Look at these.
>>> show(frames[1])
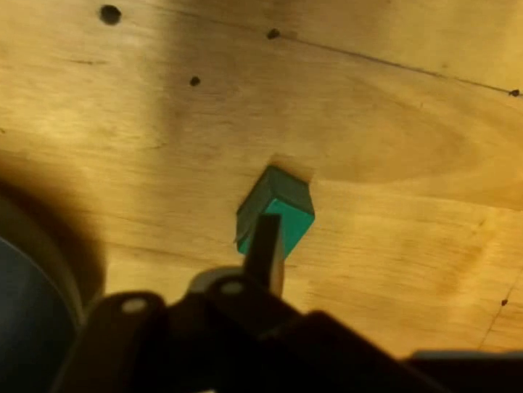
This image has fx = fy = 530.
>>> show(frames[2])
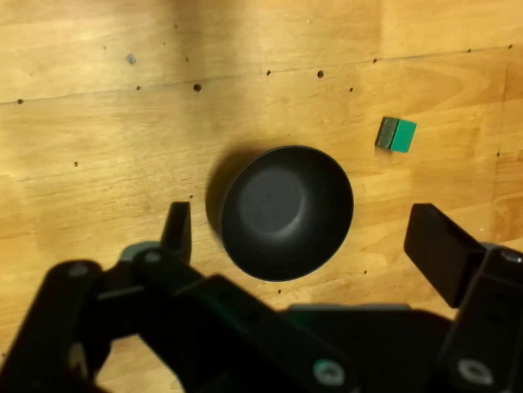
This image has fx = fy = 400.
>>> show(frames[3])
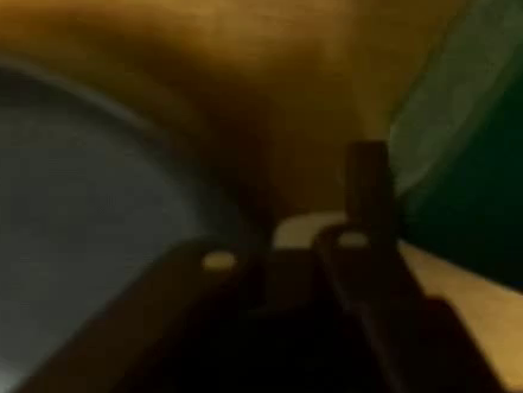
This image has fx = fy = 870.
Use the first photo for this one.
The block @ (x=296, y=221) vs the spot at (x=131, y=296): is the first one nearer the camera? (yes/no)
no

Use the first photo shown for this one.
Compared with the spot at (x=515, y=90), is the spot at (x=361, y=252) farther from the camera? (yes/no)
yes

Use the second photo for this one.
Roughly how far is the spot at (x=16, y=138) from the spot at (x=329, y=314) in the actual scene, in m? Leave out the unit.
0.441

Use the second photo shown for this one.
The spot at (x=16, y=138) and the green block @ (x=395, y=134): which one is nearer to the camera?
spot at (x=16, y=138)

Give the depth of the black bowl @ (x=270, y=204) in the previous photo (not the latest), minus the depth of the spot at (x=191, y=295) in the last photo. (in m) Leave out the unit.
0.413

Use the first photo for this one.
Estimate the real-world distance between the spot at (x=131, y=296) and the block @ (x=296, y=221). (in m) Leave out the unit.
0.172

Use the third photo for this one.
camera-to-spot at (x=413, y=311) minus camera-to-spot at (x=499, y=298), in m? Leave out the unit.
-0.126

